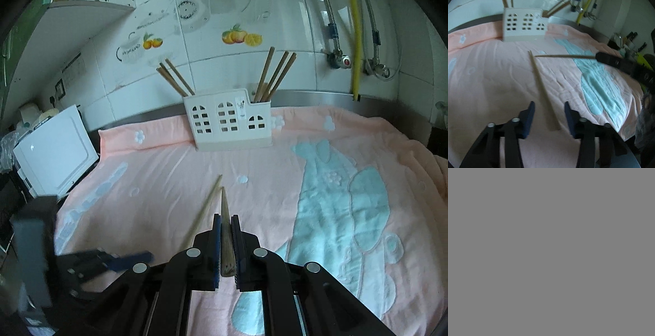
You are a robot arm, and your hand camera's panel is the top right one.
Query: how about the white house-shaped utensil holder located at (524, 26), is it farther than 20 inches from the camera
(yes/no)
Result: no
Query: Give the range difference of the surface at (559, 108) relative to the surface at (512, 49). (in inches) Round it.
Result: -4 inches
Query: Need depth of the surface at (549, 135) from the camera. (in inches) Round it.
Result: 5 inches
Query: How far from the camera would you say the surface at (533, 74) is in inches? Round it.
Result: 8 inches
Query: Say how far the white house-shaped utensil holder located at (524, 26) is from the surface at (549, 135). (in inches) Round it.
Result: 14 inches
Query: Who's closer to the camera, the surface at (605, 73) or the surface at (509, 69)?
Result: the surface at (509, 69)
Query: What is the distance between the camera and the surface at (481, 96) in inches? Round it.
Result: 5 inches
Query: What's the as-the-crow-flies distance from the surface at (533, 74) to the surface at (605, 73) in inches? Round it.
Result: 11 inches
